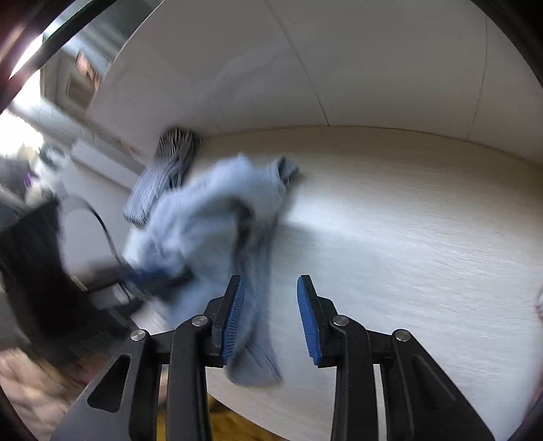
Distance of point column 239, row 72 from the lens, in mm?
250 millimeters
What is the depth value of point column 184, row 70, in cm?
25.4 centimeters
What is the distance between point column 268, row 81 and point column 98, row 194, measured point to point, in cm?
163.1 centimeters
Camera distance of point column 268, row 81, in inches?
10.2 inches
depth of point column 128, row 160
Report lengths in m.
1.334 meters
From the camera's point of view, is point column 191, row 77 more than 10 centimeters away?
Yes
